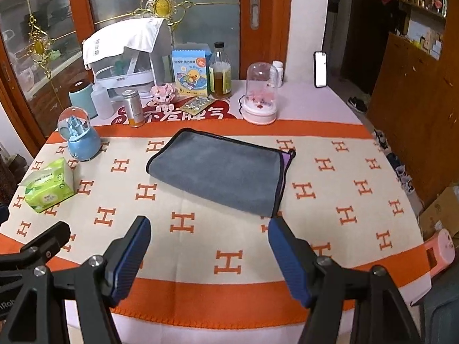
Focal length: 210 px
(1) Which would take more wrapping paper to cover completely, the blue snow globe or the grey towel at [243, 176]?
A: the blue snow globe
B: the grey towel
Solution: B
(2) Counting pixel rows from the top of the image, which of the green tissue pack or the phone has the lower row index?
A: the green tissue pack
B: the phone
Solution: B
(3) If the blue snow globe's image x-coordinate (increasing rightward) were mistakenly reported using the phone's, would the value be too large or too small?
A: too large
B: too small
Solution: A
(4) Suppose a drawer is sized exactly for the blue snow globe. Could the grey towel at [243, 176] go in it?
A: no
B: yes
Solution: A
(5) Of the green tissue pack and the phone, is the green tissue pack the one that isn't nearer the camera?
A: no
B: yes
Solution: A
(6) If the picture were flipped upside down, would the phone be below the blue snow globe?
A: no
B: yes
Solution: B
